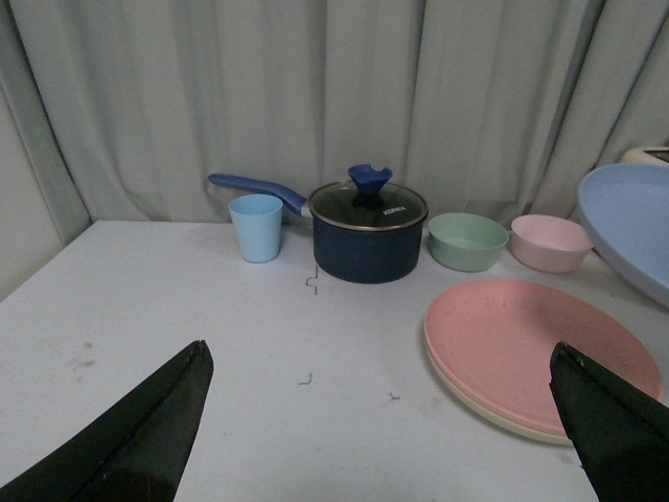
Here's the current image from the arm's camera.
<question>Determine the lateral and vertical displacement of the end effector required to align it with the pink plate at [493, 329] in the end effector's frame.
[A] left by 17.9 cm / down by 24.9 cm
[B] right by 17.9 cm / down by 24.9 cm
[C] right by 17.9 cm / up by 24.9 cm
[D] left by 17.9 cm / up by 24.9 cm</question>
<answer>B</answer>
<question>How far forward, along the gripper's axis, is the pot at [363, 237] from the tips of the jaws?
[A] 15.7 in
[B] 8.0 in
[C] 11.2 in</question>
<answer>A</answer>
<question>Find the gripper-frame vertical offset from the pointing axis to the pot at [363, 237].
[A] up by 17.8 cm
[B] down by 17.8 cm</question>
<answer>B</answer>
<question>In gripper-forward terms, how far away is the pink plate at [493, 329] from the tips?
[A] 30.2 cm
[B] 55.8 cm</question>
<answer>A</answer>
